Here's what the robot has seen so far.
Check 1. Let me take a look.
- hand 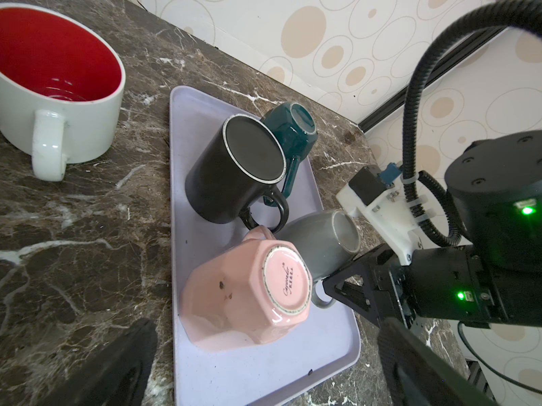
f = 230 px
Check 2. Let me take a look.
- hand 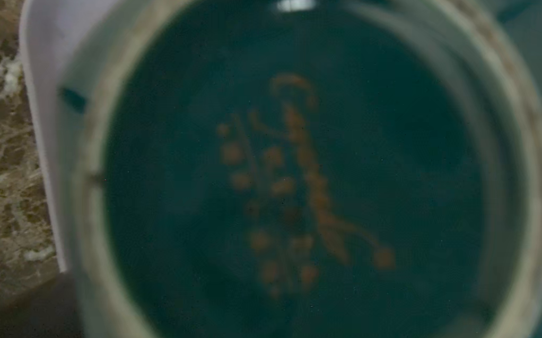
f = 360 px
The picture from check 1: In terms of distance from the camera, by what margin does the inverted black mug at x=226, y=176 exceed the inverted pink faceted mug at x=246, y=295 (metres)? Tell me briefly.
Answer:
0.064 m.
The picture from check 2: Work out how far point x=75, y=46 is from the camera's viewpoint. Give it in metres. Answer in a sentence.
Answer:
That's 0.179 m.
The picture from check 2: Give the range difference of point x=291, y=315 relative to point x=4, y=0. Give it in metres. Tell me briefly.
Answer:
Something like -0.098 m.
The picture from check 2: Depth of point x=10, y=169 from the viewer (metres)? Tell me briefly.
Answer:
Looks like 0.198 m.
